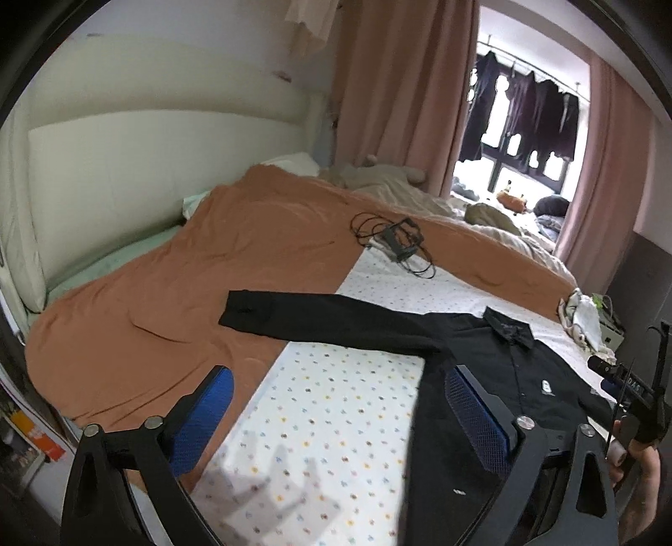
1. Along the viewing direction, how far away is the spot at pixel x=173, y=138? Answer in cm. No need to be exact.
56 cm, roughly.
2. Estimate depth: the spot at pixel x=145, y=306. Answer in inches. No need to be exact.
The depth is 16 in.
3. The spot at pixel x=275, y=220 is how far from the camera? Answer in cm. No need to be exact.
I'd estimate 71 cm.
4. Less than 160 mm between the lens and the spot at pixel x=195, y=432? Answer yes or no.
Yes
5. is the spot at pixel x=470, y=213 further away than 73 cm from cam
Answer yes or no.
Yes
